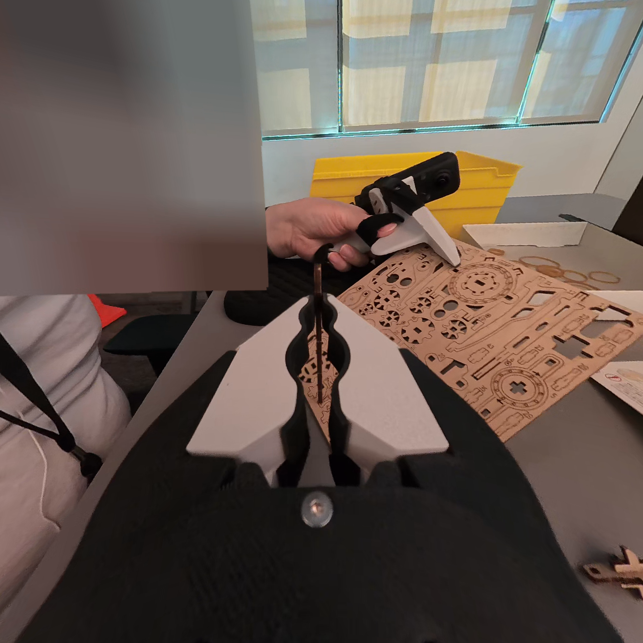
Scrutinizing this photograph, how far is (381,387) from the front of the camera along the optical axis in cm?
8.1

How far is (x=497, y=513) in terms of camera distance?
0.174ft

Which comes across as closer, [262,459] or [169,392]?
[262,459]

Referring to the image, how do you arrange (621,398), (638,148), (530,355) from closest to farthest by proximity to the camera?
(530,355), (621,398), (638,148)

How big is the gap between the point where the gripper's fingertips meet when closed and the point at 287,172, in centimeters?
275.4

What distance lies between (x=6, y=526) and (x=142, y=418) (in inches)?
4.13

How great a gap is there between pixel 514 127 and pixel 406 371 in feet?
10.617

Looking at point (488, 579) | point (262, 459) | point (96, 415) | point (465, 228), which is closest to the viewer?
point (488, 579)

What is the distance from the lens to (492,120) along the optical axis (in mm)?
2342

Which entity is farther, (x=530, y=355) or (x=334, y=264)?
(x=334, y=264)

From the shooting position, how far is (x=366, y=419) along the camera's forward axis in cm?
7.1

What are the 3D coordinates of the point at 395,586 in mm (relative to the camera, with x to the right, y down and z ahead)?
(11, 41, 41)

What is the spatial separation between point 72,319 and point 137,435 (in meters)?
0.157

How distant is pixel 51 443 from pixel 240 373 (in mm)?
254

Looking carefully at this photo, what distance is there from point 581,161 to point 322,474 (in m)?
3.644

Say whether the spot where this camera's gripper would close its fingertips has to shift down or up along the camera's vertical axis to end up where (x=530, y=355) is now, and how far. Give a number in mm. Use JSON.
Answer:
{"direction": "down", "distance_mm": 32}

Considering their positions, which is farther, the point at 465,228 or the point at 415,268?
the point at 465,228

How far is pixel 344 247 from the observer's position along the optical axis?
28.1 centimetres

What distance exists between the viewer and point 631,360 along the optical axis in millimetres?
219

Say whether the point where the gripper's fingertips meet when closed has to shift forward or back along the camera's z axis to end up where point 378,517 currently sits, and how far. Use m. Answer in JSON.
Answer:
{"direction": "back", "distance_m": 0.104}

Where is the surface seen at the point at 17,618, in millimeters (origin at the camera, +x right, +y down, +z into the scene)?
(-134, 131, 119)

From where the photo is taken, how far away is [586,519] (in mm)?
138

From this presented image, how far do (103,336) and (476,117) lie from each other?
10.676 feet

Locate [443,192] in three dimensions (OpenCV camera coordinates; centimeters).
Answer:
(14.5, -15.3, 32.1)

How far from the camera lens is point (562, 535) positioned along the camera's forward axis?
133mm

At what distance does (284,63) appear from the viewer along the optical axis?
2122mm

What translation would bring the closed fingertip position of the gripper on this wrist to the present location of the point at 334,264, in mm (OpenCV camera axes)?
(15, -49, 140)
